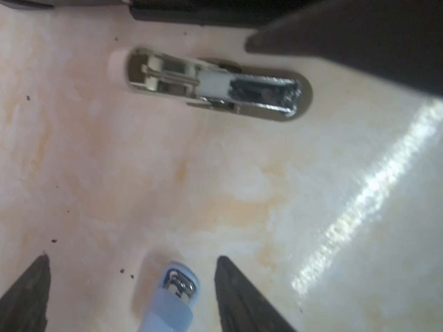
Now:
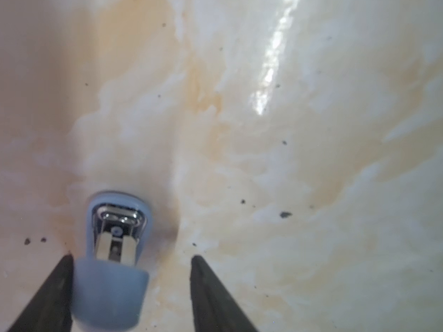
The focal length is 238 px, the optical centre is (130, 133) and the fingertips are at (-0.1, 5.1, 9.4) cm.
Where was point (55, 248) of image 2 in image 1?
[134, 286]
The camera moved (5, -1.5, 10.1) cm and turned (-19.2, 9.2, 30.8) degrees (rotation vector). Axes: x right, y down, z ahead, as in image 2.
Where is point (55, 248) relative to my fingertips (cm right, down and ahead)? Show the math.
In image 1: (134, 286)
Lens distortion: small, but non-square pixels can throw off triangulation
Estimated depth ≈ 12.5 cm
Right of the camera ≈ -4.0 cm
Down from the camera ≈ 5.7 cm
Offset = (right, down, depth) - fingertips = (-4.0, 5.7, 12.5) - (-0.1, 5.1, 9.4) = (-3.9, 0.6, 3.1) cm
Between the fingers? no
